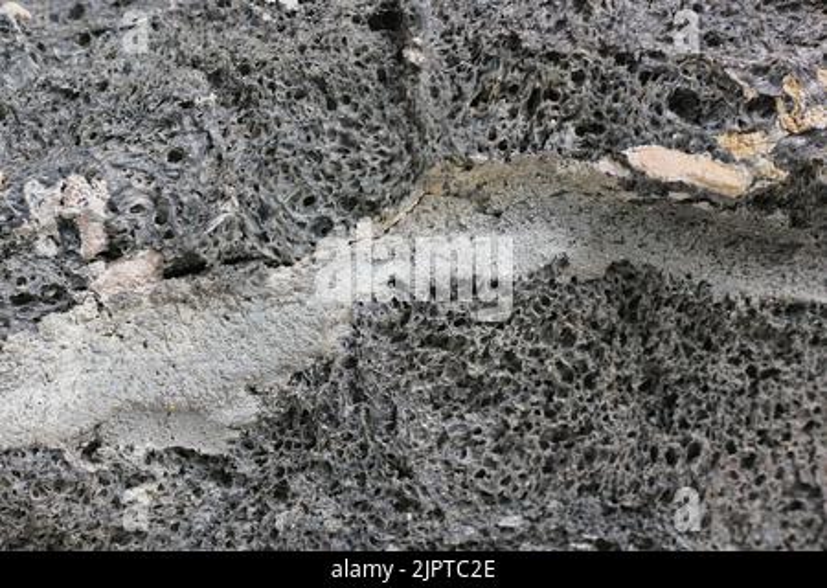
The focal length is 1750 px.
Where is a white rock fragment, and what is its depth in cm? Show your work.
Pixel: (690, 169)
Endpoints: (623, 153), (750, 184)
Apparent size = sqrt((750 - 623)^2 + (184 - 153)^2) = 131 px
True size: about 7.5 cm
Distance = focal length * true size / apparent size = 1750 * 7.5 / 131 = 100.2 cm
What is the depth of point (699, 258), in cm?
102.2
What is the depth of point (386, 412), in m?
1.004
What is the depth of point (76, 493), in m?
1.010
